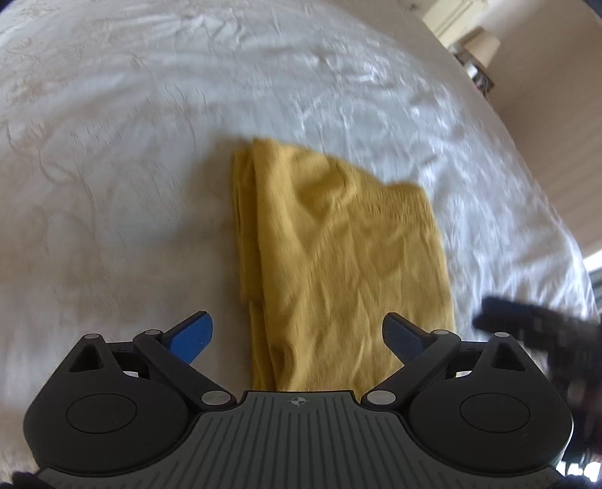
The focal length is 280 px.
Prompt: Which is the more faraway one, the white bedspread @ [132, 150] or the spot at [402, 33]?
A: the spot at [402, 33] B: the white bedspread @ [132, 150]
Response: A

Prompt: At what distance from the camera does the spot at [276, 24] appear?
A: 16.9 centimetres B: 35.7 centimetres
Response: B

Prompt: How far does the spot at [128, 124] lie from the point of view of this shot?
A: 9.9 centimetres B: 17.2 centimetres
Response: B

